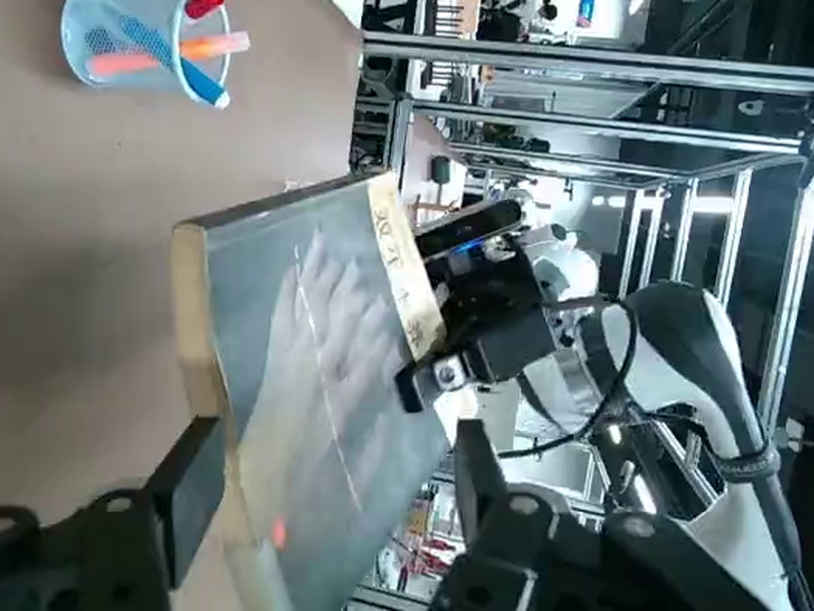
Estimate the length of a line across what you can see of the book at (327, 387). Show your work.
True size ≈ 15.4 cm
Edges: (283, 195), (369, 566)
Apparent size = √((369 - 283)² + (566 - 195)²) = 381 px
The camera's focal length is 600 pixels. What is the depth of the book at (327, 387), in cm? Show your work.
Depth = focal length · true size / apparent size = 600 · 15.4 / 381 = 24.3 cm
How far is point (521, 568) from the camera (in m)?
0.081
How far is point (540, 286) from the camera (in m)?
0.377
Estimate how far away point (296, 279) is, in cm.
21.7
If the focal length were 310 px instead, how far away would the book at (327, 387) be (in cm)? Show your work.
Depth = focal length · true size / apparent size = 310 · 15.4 / 381 = 12.5 cm
